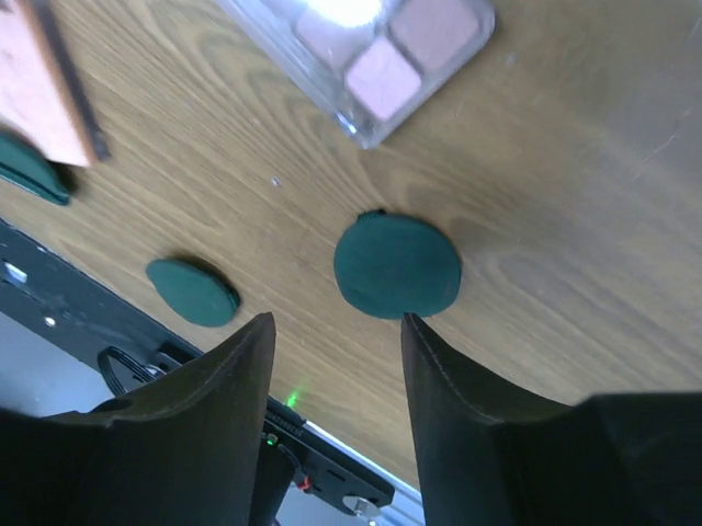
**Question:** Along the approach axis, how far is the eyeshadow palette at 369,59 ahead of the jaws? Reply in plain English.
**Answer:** The along-axis distance from the fingertips to the eyeshadow palette at 369,59 works out to 4.7 cm.

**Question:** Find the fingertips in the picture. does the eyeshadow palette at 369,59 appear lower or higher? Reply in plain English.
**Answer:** In the picture, the eyeshadow palette at 369,59 appears higher than the fingertips.

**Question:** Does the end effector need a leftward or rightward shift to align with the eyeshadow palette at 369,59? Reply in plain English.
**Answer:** The eyeshadow palette at 369,59 is positioned to the gripper's right.

